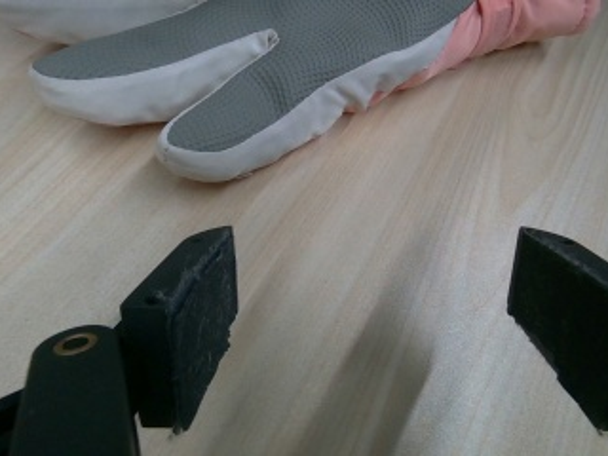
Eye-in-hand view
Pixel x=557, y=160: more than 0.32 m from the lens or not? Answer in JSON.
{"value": false}
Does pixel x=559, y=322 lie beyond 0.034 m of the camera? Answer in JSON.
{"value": true}
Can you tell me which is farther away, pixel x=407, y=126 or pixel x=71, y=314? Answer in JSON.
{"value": "pixel x=407, y=126"}
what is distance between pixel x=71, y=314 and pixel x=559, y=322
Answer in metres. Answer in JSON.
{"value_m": 0.119}
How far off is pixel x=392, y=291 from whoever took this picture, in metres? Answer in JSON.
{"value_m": 0.129}
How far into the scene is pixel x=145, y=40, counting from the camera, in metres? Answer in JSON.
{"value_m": 0.129}
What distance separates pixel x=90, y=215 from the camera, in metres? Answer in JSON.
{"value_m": 0.128}
